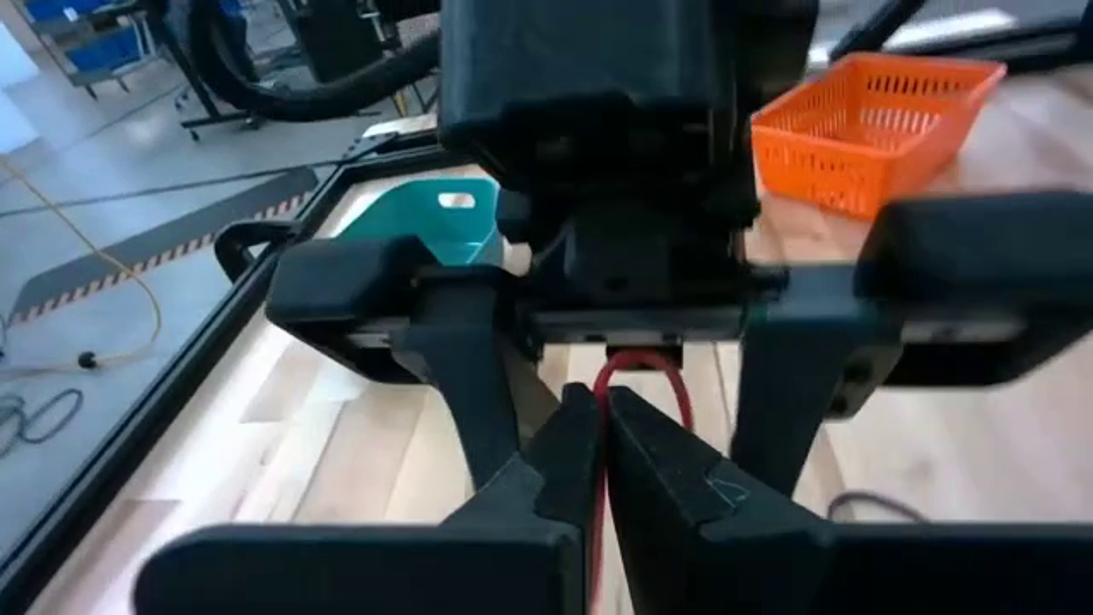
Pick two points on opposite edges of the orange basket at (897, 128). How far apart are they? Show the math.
Actual size ≈ 17.1 cm
Opposite edges: (770, 191), (983, 61)
Size in pixels = √((983 - 770)² + (191 - 61)²) = 250 px
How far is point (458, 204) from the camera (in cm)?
43.9
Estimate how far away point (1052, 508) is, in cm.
21.7
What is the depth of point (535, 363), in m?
0.152
